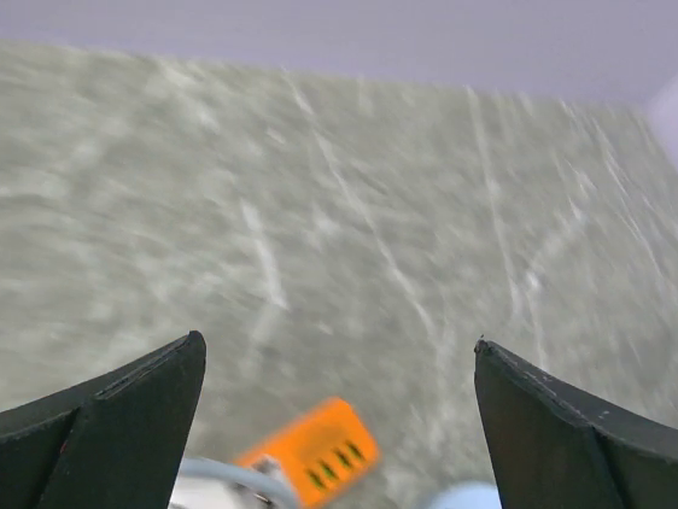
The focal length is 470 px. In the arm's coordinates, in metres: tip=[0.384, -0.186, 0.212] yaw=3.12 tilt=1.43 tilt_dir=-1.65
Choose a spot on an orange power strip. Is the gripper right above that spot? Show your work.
Orange power strip: at (325, 451)
Where the gripper would land: (250, 454)
Error right in the image ≈ 0.047 m
Error up in the image ≈ 0.006 m
Image right, in the arm's axes = (cos(yaw), sin(yaw)) = (cos(3.12), sin(3.12)) = (-1.000, 0.022)
Image up, in the arm's axes = (-sin(yaw), cos(yaw)) = (-0.022, -1.000)
Move = error right × image right + error up × image up = 0.047 × (-1.000, 0.022) + 0.006 × (-0.022, -1.000) = (-0.047, -0.005) m
Goal = tip + move = (0.384, -0.186) + (-0.047, -0.005) = (0.337, -0.191) m
Length of the move = √((-0.047)² + (-0.005)²) = 0.047 m
Lined up (within 0.02 m)? 0.047 ≥ 0.02, so no
